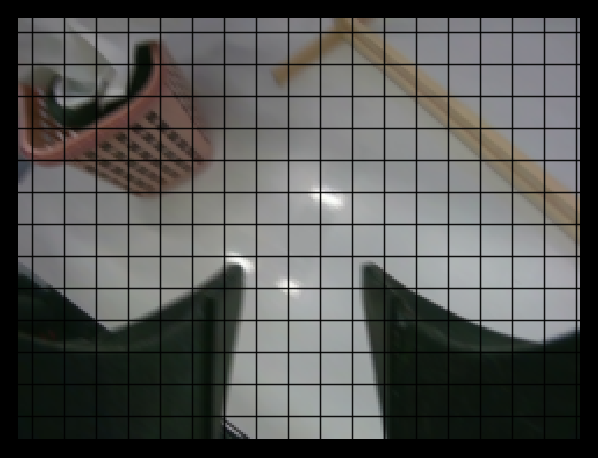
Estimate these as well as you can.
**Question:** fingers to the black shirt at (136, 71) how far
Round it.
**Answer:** 38 cm

